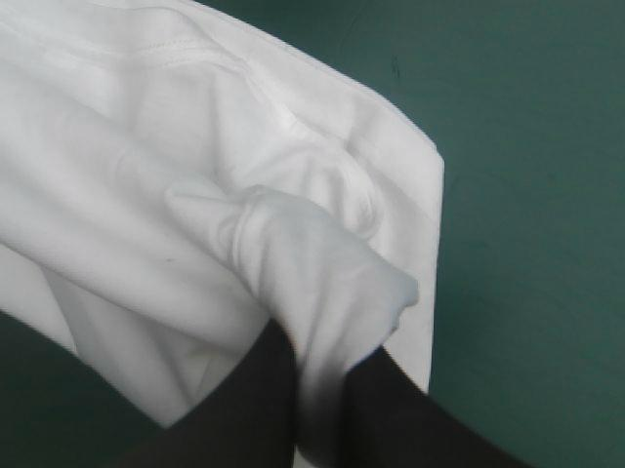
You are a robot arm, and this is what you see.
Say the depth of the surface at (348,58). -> 21.1 cm from the camera.
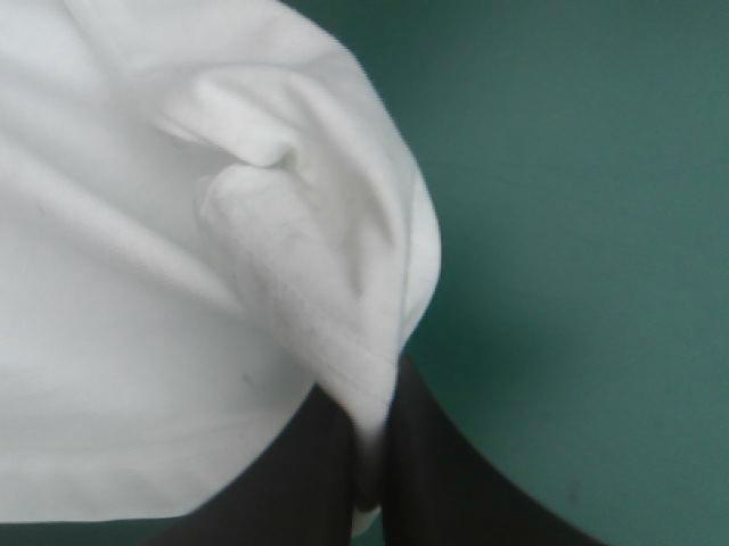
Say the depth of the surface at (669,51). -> 19.0 cm from the camera.
